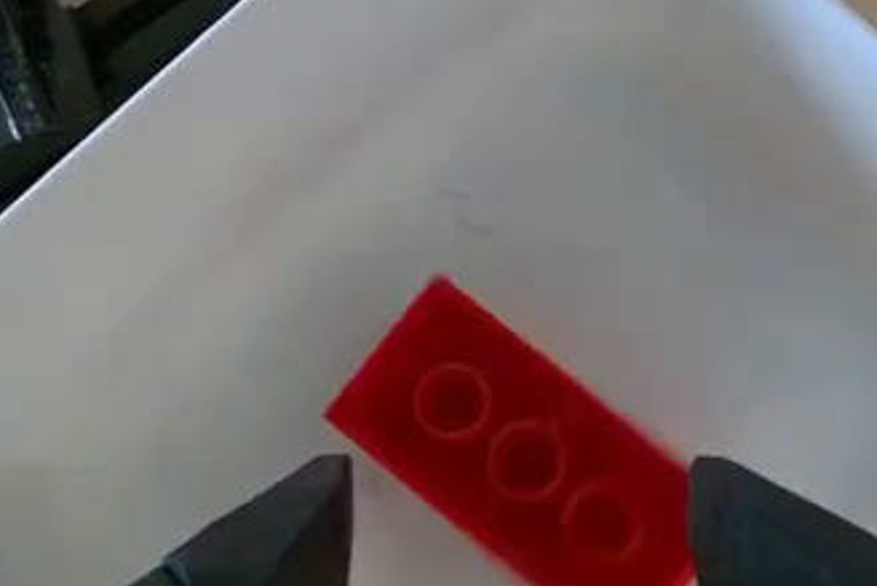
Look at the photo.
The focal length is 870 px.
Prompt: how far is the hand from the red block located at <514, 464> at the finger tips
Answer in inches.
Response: It's 1.2 inches.

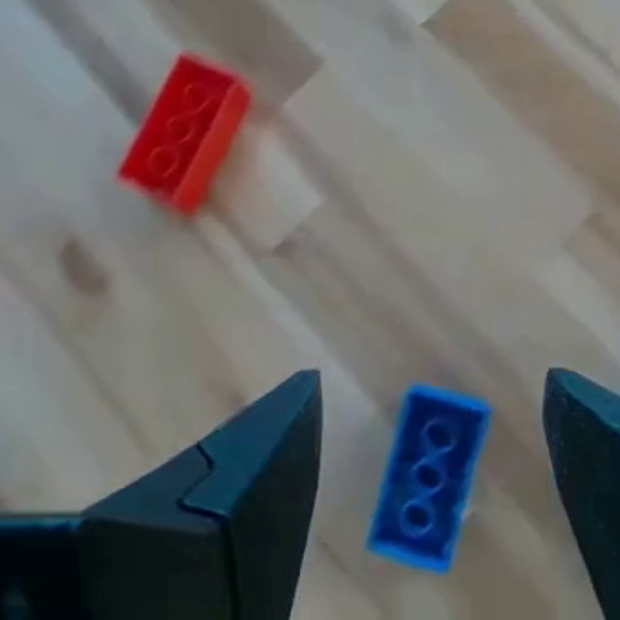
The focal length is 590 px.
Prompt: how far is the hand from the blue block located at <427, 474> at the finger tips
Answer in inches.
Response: It's 5.4 inches.

